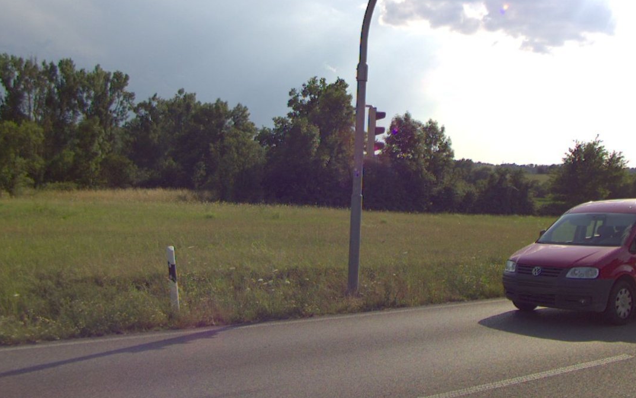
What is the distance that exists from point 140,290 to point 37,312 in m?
1.40

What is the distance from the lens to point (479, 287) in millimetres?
11312

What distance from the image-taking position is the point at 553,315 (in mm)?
8833

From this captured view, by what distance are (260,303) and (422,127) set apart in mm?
57628

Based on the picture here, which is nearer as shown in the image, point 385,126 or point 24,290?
point 24,290

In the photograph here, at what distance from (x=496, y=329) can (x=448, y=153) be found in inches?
2249

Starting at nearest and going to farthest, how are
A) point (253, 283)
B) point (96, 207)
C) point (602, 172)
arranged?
point (253, 283) → point (96, 207) → point (602, 172)

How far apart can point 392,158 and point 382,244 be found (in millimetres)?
44183

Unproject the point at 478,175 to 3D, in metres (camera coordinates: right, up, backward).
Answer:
(18.09, 2.56, -66.07)

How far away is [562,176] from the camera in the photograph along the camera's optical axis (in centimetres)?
7088

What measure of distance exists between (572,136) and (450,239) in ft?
209

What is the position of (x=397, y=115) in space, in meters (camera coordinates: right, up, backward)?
(7.97, 8.05, -58.70)

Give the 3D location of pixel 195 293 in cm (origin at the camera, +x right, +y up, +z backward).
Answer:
(-186, -138, -886)

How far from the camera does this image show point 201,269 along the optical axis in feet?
33.2

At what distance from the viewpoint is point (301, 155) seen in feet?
172

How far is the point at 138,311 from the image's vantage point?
7.95 metres

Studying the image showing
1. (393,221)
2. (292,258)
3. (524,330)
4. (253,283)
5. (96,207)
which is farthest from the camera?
(393,221)

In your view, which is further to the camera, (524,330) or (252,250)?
(252,250)

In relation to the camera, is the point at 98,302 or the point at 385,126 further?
the point at 385,126

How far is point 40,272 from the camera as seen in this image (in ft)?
28.9

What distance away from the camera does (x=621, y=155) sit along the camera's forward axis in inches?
2809

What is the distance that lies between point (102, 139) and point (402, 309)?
182 ft

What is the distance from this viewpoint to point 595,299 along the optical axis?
869 cm
